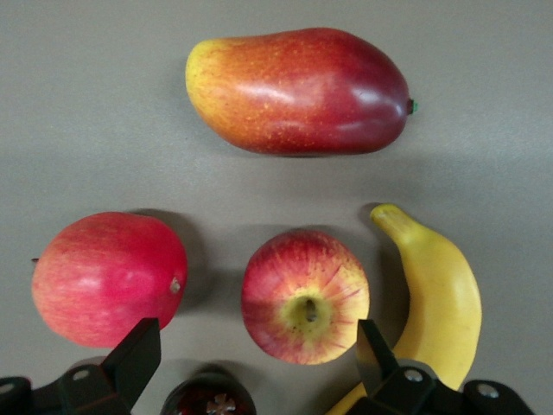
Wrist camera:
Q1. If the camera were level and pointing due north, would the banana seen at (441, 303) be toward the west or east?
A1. East

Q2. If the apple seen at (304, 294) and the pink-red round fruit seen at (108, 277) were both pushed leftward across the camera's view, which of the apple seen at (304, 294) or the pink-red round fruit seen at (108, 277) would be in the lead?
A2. The pink-red round fruit

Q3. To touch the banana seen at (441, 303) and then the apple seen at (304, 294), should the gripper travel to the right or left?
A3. Left

